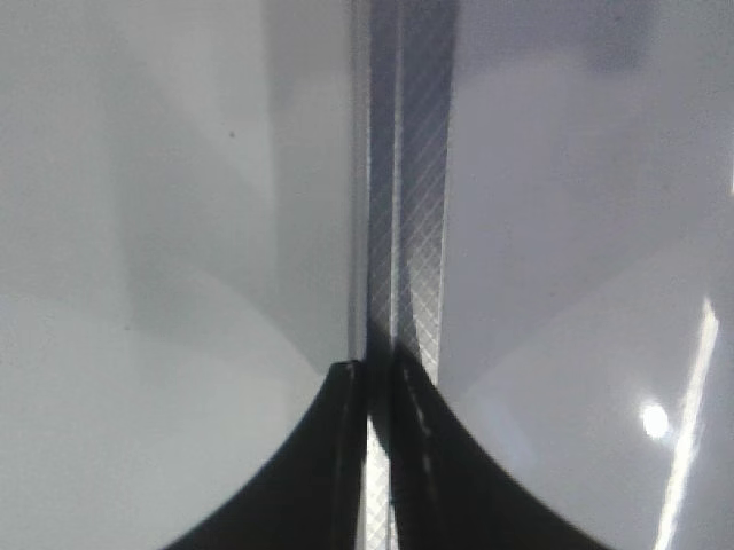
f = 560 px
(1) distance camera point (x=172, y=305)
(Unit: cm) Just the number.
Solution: 15.3
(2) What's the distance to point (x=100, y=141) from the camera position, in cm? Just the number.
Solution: 13.5
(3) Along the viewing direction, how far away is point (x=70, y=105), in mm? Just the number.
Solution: 132
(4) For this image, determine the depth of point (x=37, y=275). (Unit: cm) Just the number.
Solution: 14.5
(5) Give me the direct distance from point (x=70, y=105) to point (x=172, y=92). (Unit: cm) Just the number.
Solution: 2.3
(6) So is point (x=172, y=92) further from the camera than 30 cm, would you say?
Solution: No.
